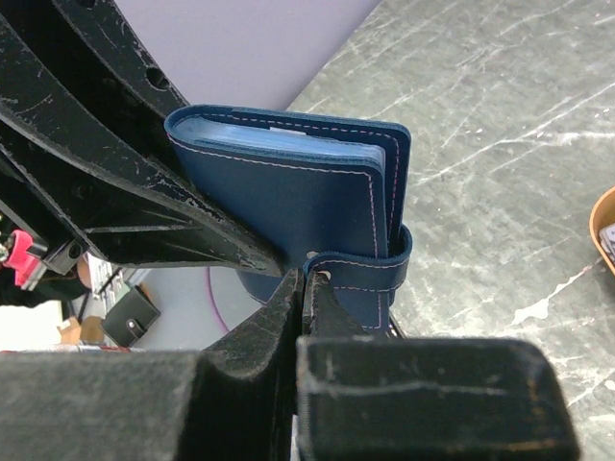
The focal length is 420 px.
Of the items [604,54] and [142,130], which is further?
[604,54]

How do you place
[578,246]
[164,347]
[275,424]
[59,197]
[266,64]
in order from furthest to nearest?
[164,347], [266,64], [578,246], [59,197], [275,424]

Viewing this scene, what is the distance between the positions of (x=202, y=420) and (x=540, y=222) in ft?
1.437

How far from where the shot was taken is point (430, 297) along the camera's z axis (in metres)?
0.456

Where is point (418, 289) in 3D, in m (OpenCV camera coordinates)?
(0.126, 0.067, 0.468)

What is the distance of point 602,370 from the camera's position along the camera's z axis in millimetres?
337

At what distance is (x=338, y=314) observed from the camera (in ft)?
0.324

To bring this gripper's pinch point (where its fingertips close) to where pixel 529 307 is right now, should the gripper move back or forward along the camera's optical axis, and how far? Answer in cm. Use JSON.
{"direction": "forward", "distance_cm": 23.7}

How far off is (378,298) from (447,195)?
352 millimetres

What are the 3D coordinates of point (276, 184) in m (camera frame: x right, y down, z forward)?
(-0.010, -0.014, 0.130)

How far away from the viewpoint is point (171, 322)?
0.764m

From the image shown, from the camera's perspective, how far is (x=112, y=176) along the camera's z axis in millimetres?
138

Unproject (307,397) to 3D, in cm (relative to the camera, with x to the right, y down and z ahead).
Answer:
(0.0, 1.3, 3.2)

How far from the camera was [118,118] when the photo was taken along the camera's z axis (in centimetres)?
15.5

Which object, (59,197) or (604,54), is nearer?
(59,197)

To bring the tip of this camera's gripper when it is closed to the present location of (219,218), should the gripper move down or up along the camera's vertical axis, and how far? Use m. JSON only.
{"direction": "up", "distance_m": 0.022}

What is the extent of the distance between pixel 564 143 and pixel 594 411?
0.823 ft

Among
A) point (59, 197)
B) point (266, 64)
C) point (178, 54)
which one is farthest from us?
point (266, 64)

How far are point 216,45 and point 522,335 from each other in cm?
56.2

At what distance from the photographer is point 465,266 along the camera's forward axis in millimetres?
440

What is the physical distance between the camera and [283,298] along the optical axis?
0.368 feet

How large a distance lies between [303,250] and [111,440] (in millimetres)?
125

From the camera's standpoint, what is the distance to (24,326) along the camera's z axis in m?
2.438

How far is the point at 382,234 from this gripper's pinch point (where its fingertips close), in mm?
33

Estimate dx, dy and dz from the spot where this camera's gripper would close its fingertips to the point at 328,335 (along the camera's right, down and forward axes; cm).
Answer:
(0.3, 0.4, -6.4)

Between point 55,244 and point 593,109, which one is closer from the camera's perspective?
point 55,244

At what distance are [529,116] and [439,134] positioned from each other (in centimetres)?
10.4
